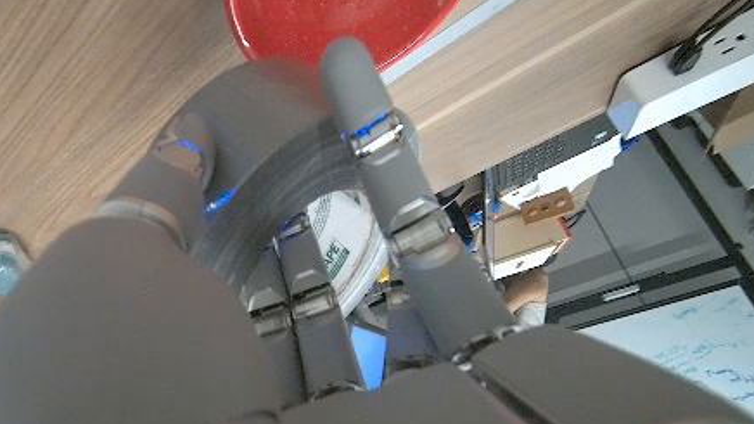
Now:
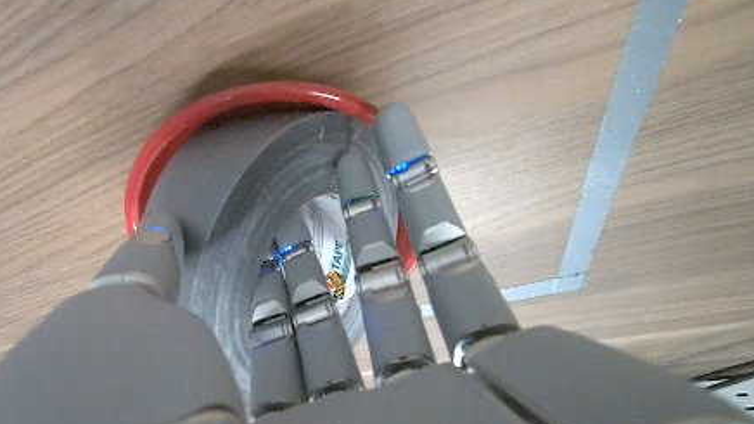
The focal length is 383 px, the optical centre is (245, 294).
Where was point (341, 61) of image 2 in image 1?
out of view
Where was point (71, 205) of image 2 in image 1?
[94, 39]
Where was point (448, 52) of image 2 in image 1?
out of view
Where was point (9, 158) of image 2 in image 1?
[27, 2]
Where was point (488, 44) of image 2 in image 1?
out of view
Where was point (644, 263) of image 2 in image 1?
out of view
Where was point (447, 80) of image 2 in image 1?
out of view
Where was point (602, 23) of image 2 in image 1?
out of view
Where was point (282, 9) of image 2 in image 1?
out of view
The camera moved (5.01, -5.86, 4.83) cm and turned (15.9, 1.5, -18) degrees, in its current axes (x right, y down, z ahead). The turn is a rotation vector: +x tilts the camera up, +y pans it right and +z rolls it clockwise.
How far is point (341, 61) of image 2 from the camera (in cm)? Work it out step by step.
In image 1: out of view, so can't triangulate
Estimated depth: about 18.9 cm
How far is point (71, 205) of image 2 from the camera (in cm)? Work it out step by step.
In image 1: (94, 39)
Lens distortion: small, but non-square pixels can throw off triangulation
Estimated depth: about 27.0 cm
